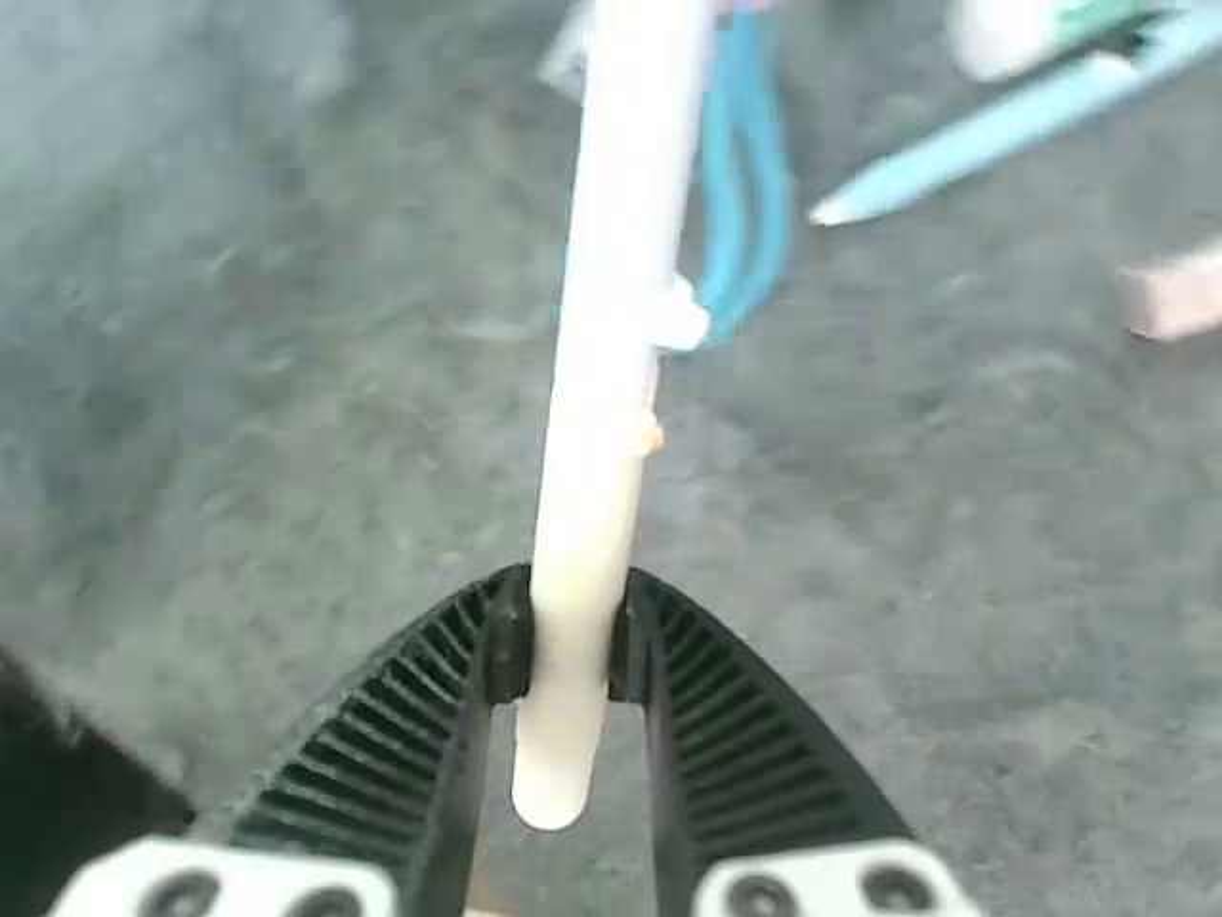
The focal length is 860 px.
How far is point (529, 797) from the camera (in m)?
0.144
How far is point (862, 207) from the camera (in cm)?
20.9
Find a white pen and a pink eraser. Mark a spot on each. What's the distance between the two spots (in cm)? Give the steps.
White pen: at (611, 344), depth ≈ 11.4 cm
Pink eraser: at (1175, 295), depth ≈ 20.8 cm
Offset in the image plane ≈ 13.6 cm
Depth offset = 20.8 − 11.4 = 9.4 cm
Straight-line distance = √(offset in the image plane² + depth offset²) = √(13.6² + 9.4²) = 16.5 cm
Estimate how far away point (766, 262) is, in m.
0.212
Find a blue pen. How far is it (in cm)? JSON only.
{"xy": [993, 134], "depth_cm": 20.3}
